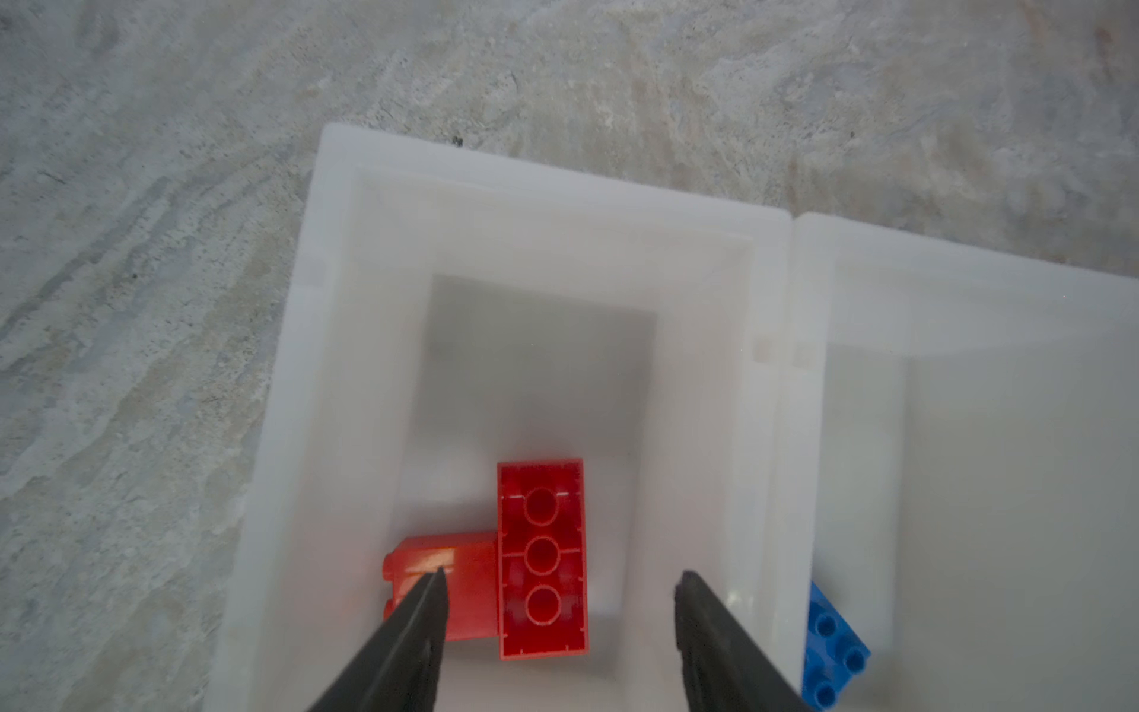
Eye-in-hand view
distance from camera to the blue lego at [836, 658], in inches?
5.8 inches

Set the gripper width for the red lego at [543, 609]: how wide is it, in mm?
32 millimeters

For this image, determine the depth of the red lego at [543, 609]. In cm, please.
14.3 centimeters

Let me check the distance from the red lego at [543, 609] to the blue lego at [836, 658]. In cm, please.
11.1 centimeters

